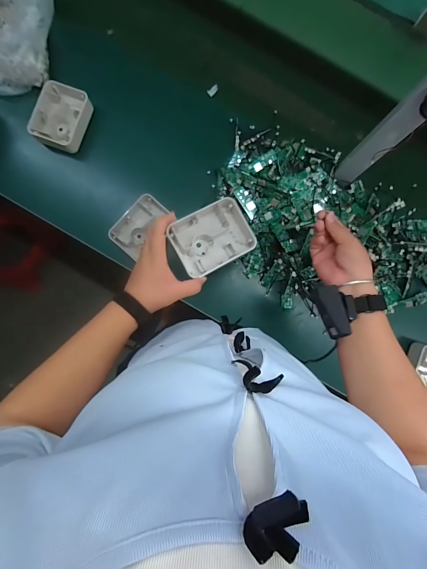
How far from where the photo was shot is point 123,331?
40.7 centimetres

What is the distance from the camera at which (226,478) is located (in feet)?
0.610

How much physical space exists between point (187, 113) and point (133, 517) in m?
0.733

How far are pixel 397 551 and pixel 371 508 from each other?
0.022m

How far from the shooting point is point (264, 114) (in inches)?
26.80

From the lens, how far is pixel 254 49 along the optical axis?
665 millimetres

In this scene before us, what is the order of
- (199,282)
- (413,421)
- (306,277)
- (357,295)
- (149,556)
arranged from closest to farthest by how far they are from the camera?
(149,556), (413,421), (357,295), (199,282), (306,277)

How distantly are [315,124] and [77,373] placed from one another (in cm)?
71.7

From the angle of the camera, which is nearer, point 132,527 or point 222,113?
point 132,527

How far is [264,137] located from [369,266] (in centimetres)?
39.7

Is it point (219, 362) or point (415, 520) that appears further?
point (219, 362)

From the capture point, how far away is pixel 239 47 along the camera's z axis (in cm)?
65.9

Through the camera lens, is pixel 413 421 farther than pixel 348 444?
Yes

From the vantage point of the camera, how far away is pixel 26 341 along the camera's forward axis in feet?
4.143

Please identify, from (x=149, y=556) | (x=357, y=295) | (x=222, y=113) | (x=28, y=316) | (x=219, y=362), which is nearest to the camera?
(x=149, y=556)

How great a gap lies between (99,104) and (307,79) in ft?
1.615

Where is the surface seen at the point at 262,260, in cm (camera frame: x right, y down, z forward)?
(10.8, -5.4, 63.4)

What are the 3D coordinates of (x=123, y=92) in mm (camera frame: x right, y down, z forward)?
(-205, -438, 656)

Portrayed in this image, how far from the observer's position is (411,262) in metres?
0.628

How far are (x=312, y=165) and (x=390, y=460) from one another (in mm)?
577

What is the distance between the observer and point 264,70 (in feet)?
2.219

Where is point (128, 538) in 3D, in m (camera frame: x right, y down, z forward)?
(-0.046, 0.137, 0.156)

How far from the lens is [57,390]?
13.89 inches
